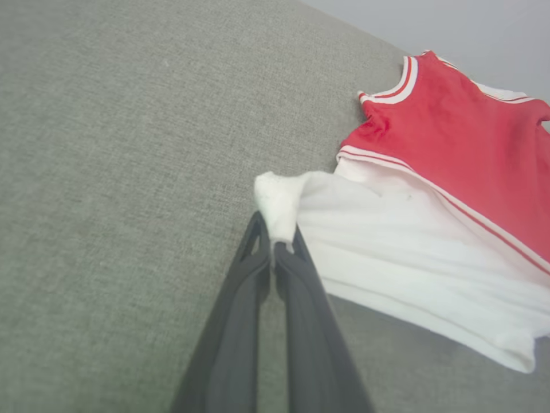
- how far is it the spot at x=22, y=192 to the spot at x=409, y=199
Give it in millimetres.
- approx. 212 millimeters
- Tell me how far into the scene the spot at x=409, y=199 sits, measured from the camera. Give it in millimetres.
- approx. 184 millimeters
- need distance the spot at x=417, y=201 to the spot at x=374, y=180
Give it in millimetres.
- approx. 32 millimeters
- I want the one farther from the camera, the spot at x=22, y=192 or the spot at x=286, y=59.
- the spot at x=286, y=59
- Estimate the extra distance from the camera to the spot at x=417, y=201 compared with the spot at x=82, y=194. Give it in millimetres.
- approx. 53 millimeters
